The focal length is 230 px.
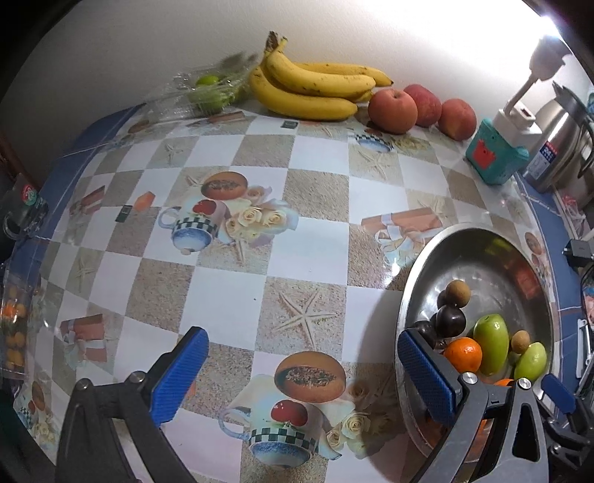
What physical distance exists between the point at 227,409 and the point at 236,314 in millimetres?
78

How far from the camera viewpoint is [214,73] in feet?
1.001

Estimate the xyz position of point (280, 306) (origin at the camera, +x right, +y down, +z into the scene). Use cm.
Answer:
(-1.7, 3.6, 17.8)

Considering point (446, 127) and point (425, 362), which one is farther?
point (446, 127)

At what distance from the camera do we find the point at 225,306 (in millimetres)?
176

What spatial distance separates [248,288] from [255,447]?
0.131 meters

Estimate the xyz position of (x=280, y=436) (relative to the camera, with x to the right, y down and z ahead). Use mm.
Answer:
(-15, 131, 133)

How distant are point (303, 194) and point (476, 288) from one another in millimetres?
208

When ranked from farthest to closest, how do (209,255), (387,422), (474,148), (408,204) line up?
(474,148)
(408,204)
(209,255)
(387,422)

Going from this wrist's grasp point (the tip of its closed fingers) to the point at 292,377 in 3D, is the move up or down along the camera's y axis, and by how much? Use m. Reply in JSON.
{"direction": "down", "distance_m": 0.052}

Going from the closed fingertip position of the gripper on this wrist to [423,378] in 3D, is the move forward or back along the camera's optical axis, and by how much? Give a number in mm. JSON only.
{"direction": "back", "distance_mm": 53}

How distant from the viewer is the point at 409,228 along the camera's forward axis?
0.212 m

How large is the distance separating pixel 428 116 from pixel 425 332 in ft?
1.101

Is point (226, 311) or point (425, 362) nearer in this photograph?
point (425, 362)

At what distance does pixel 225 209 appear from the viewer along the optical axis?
0.705ft

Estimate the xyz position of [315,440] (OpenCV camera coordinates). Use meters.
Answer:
(0.011, 0.135, 0.133)

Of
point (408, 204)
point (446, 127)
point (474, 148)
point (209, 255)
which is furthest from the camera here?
point (446, 127)

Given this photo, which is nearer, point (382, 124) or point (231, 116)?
point (382, 124)

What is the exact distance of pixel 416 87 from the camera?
0.854 feet

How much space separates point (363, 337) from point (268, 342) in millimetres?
75

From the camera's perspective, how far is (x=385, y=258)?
0.198 meters

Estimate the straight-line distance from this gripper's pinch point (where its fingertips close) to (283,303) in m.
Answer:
0.051

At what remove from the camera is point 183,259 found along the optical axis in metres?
0.193

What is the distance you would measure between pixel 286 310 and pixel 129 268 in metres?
0.168

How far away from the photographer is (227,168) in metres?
0.237

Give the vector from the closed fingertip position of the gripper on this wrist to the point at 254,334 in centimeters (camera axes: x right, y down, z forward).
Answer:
(-3.6, 2.2, 3.7)

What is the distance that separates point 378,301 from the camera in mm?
182
